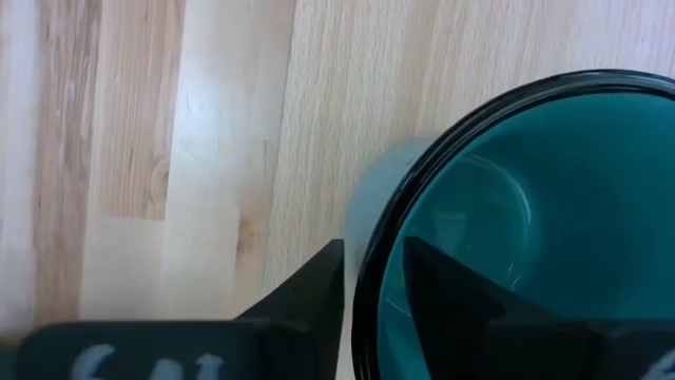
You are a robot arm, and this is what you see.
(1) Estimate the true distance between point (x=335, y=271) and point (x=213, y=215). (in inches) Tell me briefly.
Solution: Somewhere around 5.8 inches.
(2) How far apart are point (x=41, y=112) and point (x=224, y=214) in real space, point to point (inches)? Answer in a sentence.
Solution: It's about 4.5 inches.
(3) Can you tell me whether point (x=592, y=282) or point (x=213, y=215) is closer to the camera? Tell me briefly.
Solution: Point (x=592, y=282), it seems.
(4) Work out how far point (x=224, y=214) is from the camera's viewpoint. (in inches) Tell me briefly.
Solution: Somewhere near 8.2 inches.
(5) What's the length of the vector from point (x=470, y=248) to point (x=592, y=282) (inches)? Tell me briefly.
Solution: 2.2 inches or so.
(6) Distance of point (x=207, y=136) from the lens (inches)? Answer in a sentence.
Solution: The camera is 8.0 inches from point (x=207, y=136).
